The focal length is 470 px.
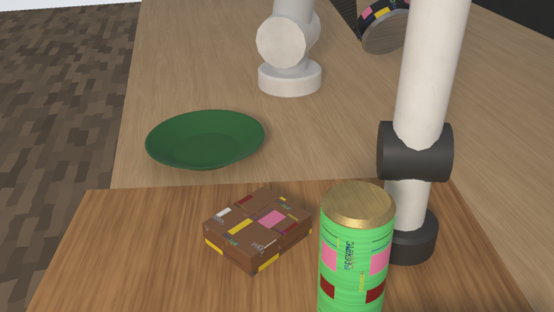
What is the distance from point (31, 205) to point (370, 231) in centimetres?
182.8

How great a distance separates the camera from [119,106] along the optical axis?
2.550m

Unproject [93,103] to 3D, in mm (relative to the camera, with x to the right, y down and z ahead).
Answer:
(-1013, -289, 2590)

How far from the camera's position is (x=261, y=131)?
2.110ft

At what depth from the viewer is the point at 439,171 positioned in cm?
40.2

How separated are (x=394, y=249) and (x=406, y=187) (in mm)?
65

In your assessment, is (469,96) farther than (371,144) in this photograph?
Yes

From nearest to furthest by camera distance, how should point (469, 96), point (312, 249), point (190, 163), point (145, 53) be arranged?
1. point (312, 249)
2. point (190, 163)
3. point (469, 96)
4. point (145, 53)

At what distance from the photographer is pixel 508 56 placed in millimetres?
926

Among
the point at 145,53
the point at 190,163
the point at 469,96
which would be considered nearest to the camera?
the point at 190,163

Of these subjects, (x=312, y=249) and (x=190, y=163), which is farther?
(x=190, y=163)

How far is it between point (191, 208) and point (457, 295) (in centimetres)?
29.5

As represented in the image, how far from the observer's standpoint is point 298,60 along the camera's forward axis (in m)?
0.749

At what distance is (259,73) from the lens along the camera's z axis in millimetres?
798

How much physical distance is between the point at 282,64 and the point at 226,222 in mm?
362

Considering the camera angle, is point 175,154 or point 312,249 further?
point 175,154

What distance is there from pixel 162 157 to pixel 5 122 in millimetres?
2214

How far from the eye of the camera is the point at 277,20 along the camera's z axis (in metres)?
0.726

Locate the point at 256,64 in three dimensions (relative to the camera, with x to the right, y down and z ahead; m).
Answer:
(-0.039, -0.179, 0.919)

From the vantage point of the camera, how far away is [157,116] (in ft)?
2.433

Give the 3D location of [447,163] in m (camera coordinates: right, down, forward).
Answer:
(0.145, 0.006, 0.398)

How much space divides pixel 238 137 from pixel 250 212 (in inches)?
7.76

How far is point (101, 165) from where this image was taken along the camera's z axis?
2.056 metres
